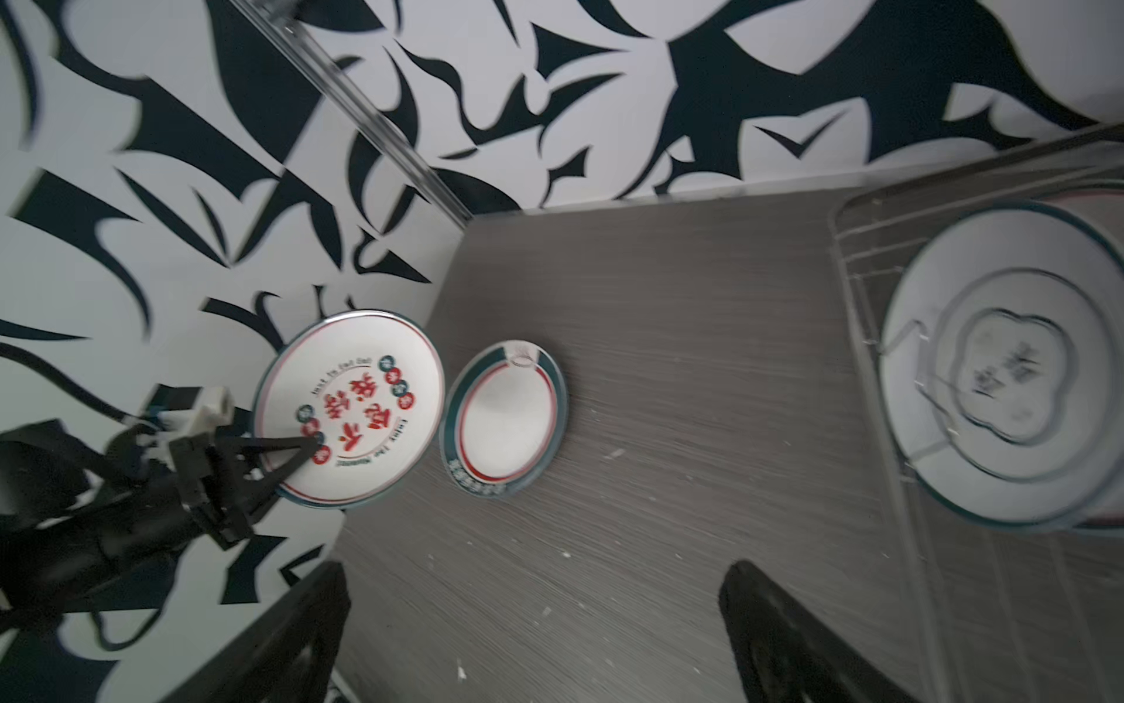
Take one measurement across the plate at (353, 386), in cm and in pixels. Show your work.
Actual size ≈ 18.3 cm
Edge pixels: (314, 325), (388, 487)
Size in the image = √((388 − 314)² + (487 − 325)²) = 178 px
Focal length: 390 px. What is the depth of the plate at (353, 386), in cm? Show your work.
Depth = focal length × actual size ÷ size in the image = 390 × 18.3 ÷ 178 = 40.1 cm
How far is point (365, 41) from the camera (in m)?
0.540
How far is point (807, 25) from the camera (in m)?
0.351
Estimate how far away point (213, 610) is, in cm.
59.1
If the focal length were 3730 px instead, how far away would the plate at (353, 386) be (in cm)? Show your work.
Depth = focal length × actual size ÷ size in the image = 3730 × 18.3 ÷ 178 = 383.5 cm
